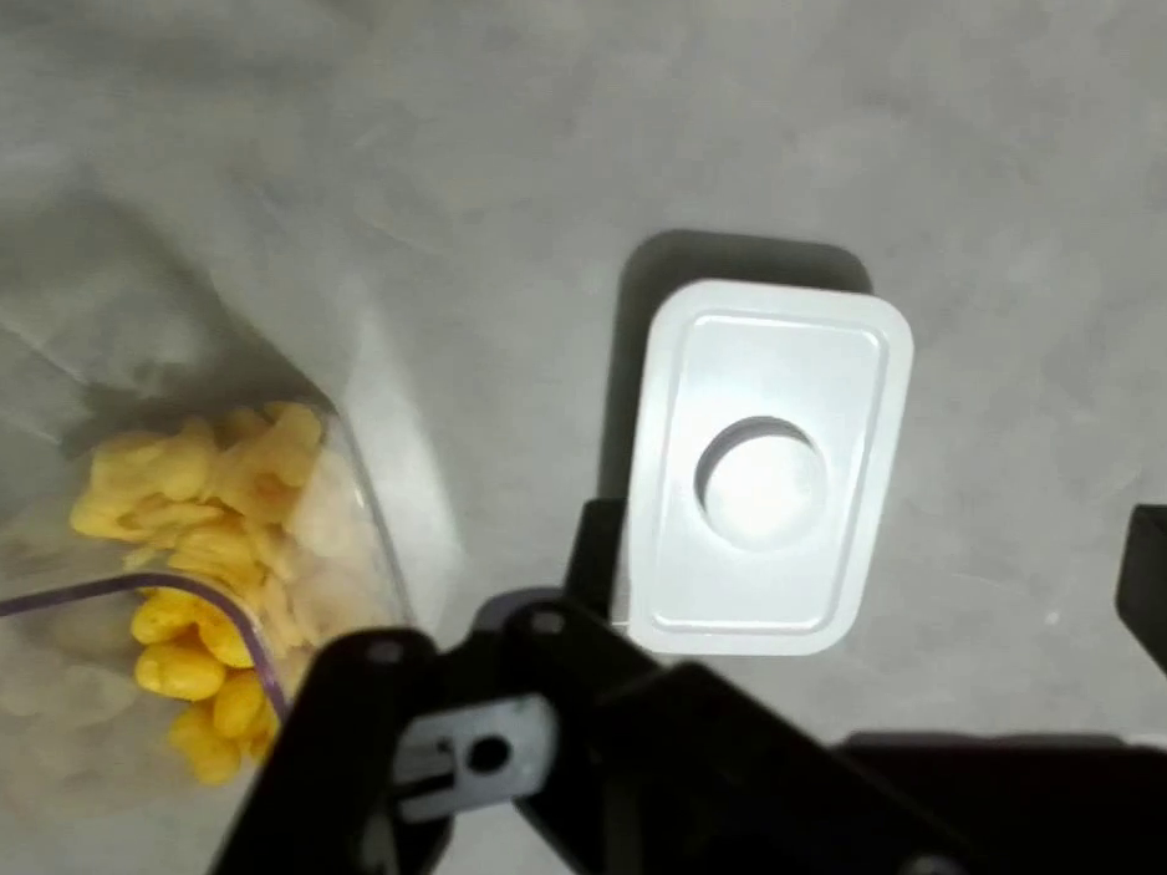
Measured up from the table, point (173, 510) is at 4.9 centimetres.
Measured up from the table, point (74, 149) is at 0.0 centimetres.
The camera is 35.3 centimetres above the table.
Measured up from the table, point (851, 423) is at 3.0 centimetres.
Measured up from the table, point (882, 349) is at 3.1 centimetres.
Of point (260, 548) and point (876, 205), point (260, 548) is higher.
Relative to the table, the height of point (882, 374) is 3.2 centimetres.
